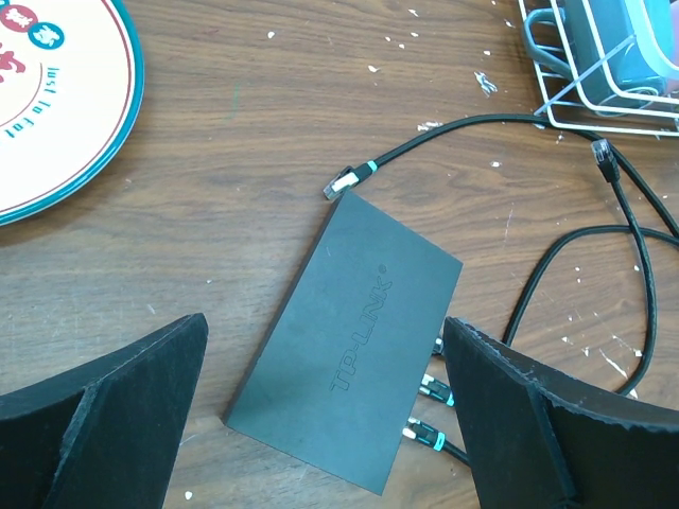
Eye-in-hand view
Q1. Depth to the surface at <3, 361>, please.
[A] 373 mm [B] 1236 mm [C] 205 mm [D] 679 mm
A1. C

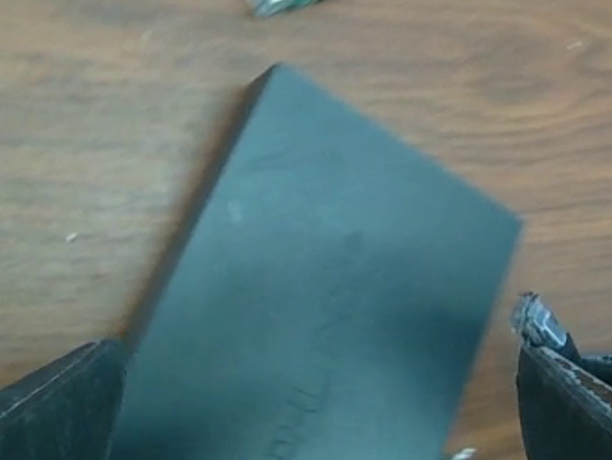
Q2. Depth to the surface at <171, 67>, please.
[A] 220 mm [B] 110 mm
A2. A

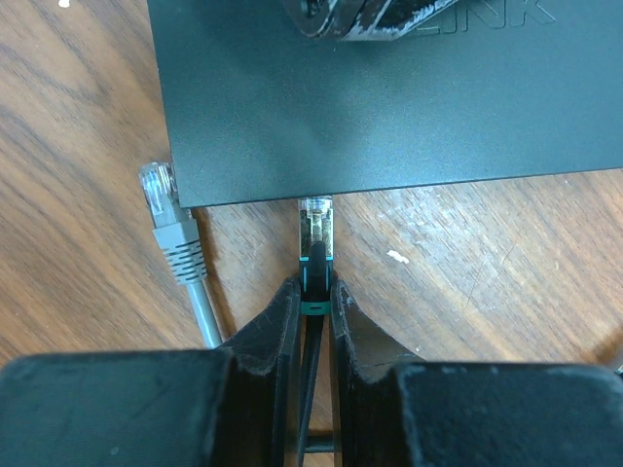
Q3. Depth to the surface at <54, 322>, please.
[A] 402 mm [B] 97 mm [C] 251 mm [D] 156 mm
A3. D

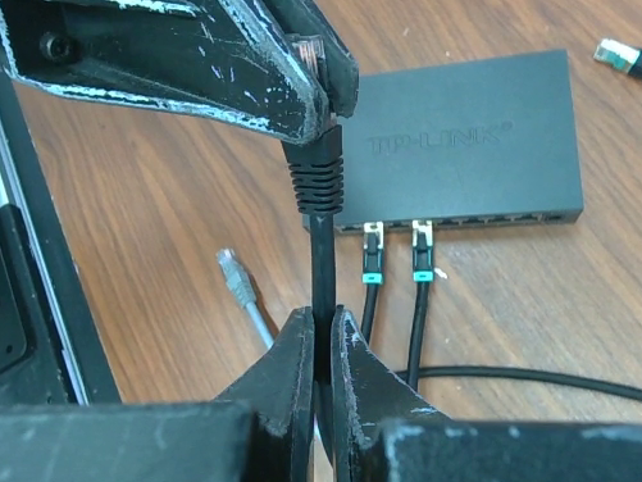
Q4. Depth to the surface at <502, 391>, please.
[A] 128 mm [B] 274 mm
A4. B

